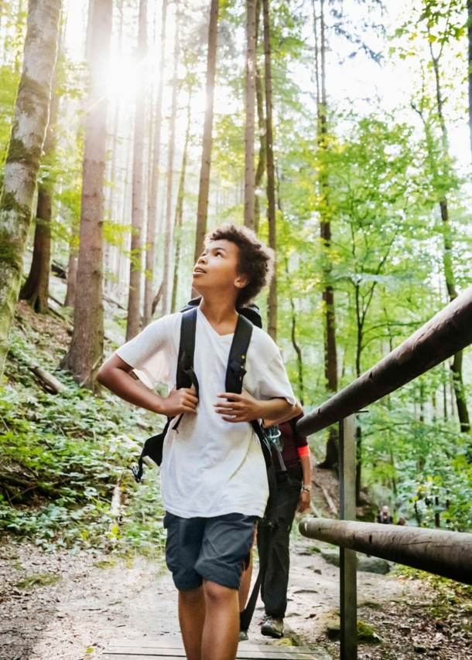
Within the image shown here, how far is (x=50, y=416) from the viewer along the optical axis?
755cm

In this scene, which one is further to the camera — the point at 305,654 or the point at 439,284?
the point at 439,284

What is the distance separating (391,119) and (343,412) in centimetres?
1156

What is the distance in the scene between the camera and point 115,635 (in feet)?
11.4

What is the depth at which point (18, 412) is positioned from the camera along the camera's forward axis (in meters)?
6.61

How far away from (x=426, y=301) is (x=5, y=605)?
1360 cm

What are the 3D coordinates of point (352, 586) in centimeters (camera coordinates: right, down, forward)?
(57, 125, 255)

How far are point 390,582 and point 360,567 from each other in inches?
72.4

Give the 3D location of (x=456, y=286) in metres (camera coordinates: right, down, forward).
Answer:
(5.63, -1.11, 13.38)

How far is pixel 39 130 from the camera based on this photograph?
537cm

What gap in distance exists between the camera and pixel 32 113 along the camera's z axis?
536 cm

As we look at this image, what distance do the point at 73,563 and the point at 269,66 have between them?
448 inches

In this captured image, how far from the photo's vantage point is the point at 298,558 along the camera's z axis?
8500 millimetres

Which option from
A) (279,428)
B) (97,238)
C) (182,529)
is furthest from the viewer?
(97,238)

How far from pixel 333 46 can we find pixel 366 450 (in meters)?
11.8

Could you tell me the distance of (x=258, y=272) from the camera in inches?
94.0

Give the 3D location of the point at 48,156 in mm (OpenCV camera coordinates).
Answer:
(-3746, -3468, 10477)

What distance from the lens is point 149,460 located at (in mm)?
9344

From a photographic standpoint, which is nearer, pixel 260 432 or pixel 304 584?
pixel 260 432

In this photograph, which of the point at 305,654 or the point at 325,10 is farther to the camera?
the point at 325,10

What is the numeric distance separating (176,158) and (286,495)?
2772 cm

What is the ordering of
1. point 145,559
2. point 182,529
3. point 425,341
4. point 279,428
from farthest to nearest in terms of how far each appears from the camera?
point 145,559 > point 279,428 > point 182,529 > point 425,341

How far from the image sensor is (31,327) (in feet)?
38.4
